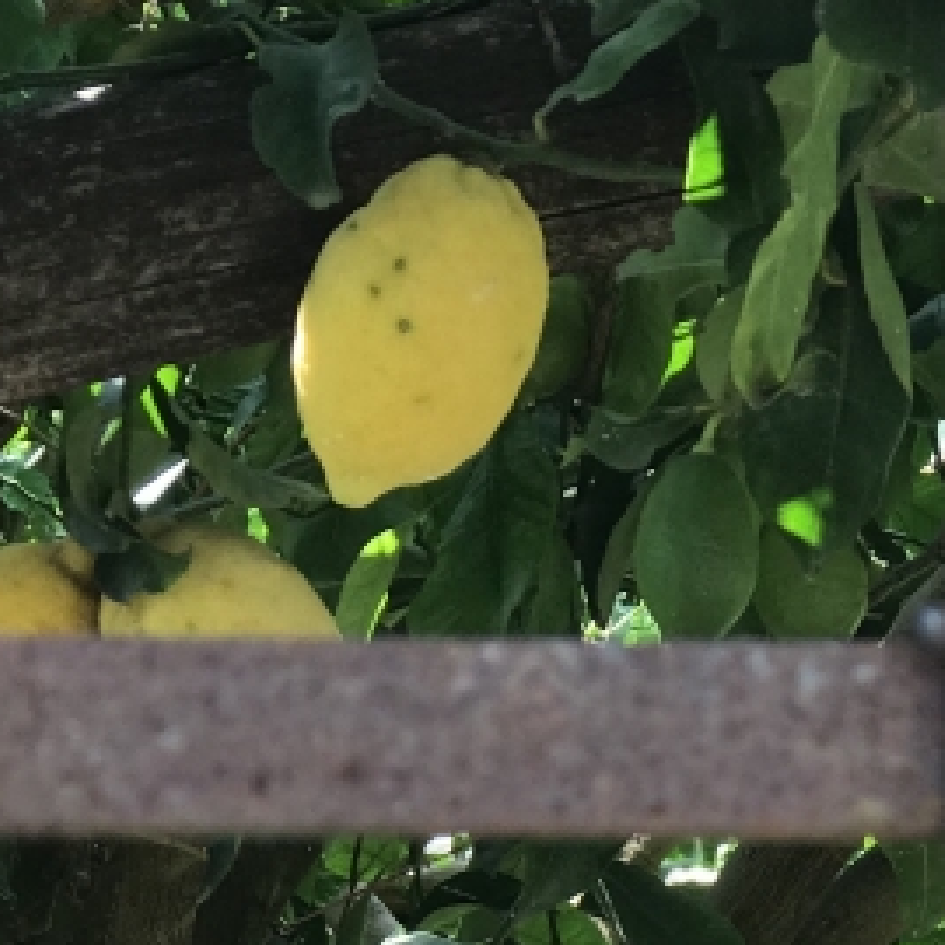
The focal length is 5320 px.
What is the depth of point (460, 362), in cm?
142.4
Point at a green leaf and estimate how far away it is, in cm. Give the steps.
Location: (796, 232)
Opposite edges: (750, 400), (841, 54)
Span in pixels = √((841 - 750)² + (400 - 54)²) = 358 px
Physical span ≈ 9.1 cm
Depth = focal length · physical span / span in pixels = 5320 · 9.1 / 358 = 135.2 cm
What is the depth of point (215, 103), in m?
1.447
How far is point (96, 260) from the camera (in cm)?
140.9
